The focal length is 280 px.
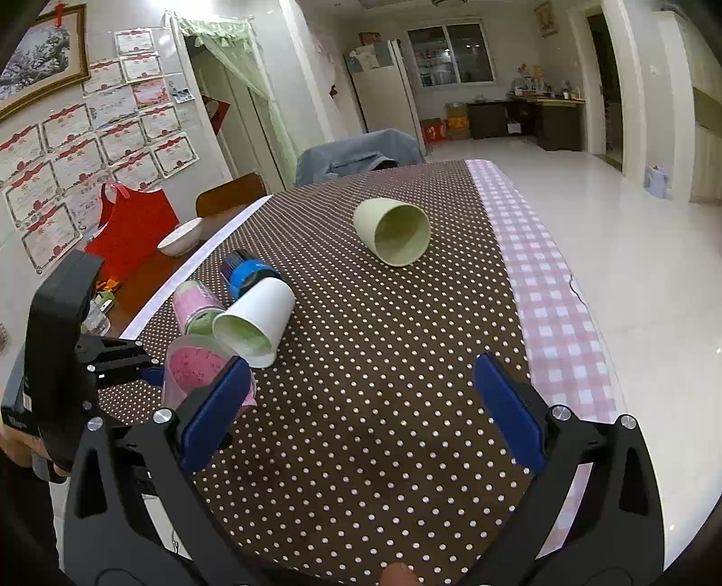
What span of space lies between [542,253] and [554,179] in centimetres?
257.7

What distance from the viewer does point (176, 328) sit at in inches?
14.64

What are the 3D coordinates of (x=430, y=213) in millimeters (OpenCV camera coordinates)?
(112, -109, 444)

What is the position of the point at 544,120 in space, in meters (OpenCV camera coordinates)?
(2.317, -2.018, 2.540)

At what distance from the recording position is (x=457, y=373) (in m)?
0.206

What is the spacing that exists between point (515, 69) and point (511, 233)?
5.048m

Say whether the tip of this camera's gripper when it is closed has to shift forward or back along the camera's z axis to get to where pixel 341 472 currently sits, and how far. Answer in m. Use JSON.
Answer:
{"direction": "forward", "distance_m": 0.034}

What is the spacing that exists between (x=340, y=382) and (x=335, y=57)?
141.14 inches

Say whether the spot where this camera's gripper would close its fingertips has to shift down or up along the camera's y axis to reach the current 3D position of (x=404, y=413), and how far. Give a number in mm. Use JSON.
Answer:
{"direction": "down", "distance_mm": 65}

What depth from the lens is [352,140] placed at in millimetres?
969

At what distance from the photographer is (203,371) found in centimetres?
16.4

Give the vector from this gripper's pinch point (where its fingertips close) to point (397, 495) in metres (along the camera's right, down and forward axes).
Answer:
(0.022, 0.105, 0.012)

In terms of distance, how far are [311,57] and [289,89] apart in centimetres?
38.7

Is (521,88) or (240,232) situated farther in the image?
(521,88)

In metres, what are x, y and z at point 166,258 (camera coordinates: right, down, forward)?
(-0.610, -0.067, 0.713)

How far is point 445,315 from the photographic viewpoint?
262mm

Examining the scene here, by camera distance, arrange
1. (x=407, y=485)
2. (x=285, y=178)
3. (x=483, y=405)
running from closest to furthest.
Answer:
(x=407, y=485), (x=483, y=405), (x=285, y=178)

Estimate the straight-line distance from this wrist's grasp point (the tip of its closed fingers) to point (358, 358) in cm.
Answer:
12.5

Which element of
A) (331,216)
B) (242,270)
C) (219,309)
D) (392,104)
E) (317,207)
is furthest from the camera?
(392,104)

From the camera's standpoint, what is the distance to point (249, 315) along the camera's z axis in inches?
9.48

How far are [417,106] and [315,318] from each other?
16.125ft

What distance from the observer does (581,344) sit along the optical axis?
0.598 ft

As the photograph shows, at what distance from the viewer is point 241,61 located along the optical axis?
4.974 ft

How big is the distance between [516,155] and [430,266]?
3415 millimetres

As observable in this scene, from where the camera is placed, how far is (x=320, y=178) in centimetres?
99.5

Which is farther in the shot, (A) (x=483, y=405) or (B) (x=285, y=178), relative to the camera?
(B) (x=285, y=178)
